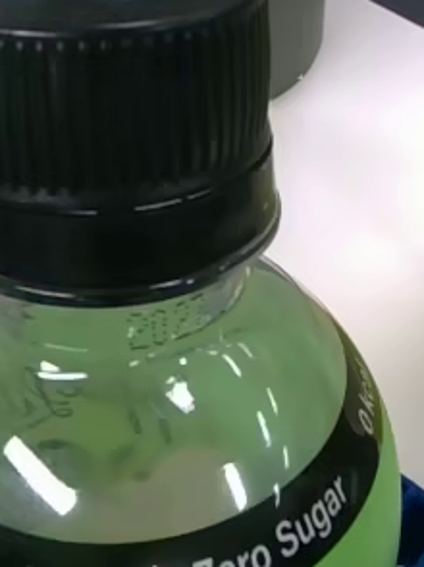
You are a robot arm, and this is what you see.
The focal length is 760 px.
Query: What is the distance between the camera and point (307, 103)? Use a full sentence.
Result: Point (307, 103) is at a depth of 512 millimetres.
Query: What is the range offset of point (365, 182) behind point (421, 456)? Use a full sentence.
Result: Behind point (421, 456), at a greater camera distance, sits point (365, 182), by 75 millimetres.
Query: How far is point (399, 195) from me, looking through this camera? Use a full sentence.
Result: From the viewpoint of this photo, point (399, 195) is 470 millimetres away.
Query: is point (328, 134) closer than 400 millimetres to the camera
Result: No.
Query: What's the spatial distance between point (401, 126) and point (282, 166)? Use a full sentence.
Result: The estimated distance from point (282, 166) to point (401, 126) is 80 millimetres.
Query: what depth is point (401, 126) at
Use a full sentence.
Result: Point (401, 126) has a depth from the camera of 491 millimetres.
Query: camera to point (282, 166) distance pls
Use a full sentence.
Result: The camera sees point (282, 166) at a depth of 494 millimetres.
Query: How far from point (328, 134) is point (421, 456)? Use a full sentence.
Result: The distance from point (421, 456) to point (328, 134) is 210 millimetres.
